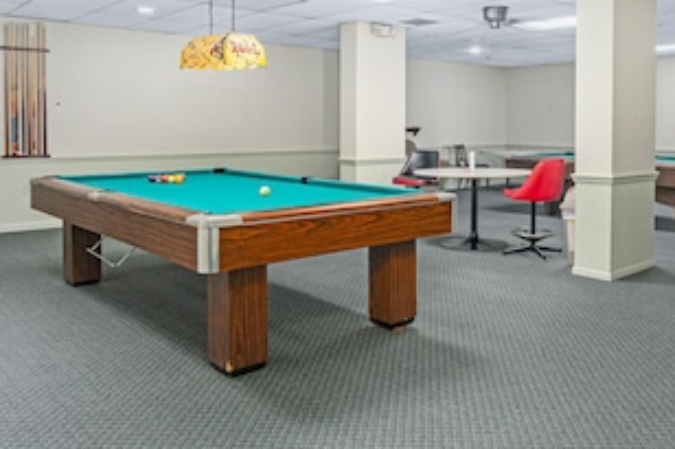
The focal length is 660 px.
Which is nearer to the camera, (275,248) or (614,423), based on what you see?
(614,423)

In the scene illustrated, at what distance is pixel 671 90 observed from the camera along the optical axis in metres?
9.72

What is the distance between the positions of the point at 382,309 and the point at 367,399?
99 centimetres

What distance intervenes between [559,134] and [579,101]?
6928 mm

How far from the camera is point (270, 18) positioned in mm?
7031

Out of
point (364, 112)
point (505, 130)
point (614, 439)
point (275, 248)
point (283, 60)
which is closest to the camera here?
point (614, 439)

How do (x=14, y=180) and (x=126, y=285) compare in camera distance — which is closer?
(x=126, y=285)

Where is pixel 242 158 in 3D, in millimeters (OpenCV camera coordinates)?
(-1274, -937, 9331)

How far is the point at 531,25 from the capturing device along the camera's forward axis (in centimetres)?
706

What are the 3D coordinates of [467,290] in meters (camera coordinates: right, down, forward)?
(0.95, 0.46, 4.77)

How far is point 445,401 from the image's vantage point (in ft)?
9.69

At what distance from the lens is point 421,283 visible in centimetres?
499

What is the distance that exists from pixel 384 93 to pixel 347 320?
3793 millimetres

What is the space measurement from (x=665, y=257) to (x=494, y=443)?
3.98 metres

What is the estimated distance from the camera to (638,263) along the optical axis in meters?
5.22

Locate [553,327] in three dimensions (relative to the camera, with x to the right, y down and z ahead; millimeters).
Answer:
(1275, 595, 3887)

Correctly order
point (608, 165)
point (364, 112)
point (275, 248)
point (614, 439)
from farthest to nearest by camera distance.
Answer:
point (364, 112), point (608, 165), point (275, 248), point (614, 439)

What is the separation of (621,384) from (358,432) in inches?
49.7

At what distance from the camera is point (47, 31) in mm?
7601

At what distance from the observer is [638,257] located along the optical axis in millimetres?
5224

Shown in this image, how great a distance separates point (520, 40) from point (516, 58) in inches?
86.5

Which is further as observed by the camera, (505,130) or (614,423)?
(505,130)

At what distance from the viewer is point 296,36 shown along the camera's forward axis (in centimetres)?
839
